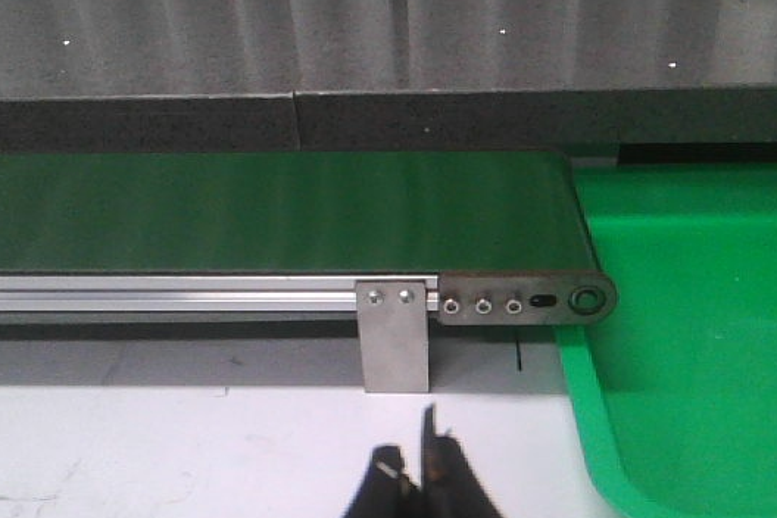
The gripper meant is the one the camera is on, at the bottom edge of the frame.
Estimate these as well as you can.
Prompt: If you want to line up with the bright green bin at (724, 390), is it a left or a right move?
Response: Right, that's it.

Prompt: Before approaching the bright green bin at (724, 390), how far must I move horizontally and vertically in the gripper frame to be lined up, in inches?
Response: Shift 6.1 inches to the right and 3.9 inches down.

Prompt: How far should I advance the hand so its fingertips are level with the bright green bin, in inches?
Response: Looks like 8.9 inches.

